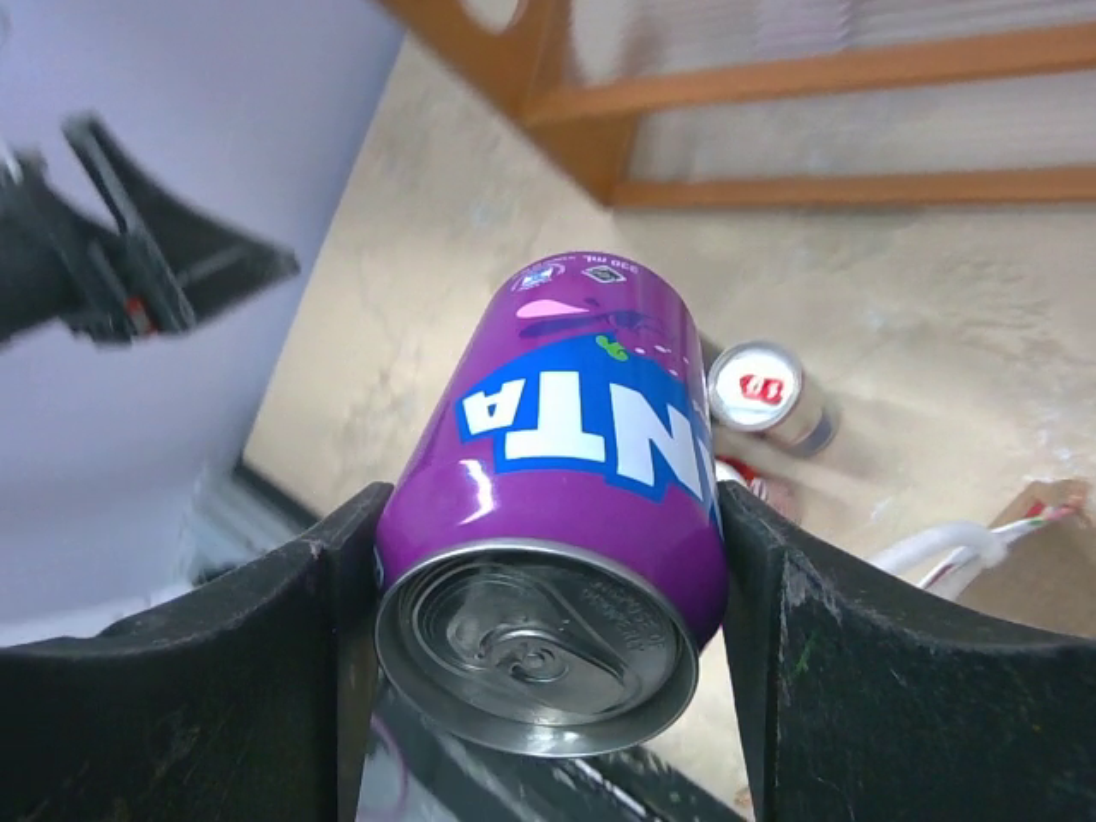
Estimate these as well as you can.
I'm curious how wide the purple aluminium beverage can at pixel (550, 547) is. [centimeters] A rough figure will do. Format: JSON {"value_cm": 6}
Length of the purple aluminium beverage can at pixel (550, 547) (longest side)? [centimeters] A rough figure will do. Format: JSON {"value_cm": 11}
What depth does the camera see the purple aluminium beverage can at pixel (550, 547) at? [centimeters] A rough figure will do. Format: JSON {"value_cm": 10}
